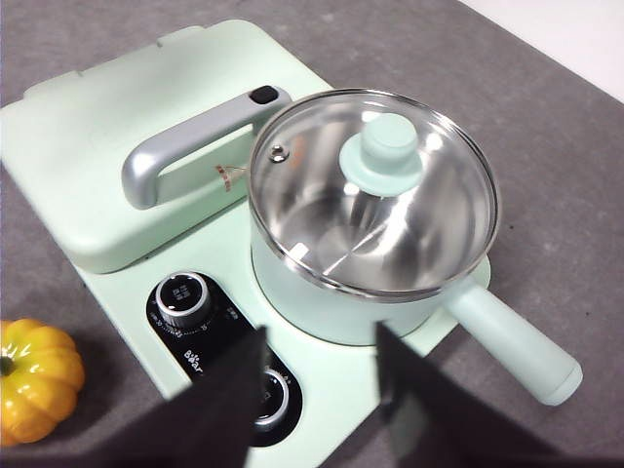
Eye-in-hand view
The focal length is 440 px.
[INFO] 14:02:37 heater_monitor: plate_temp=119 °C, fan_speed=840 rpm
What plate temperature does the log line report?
The log line reports a plate temperature of 119 °C.

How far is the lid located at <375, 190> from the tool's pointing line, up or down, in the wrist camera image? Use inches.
Should be 0.2 inches up.

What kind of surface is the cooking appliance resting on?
A dark grey, mottled surface

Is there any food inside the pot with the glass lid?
No, the pot looks empty.

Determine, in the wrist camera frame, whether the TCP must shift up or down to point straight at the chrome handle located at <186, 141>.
Direction: up.

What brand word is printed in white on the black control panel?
Bear

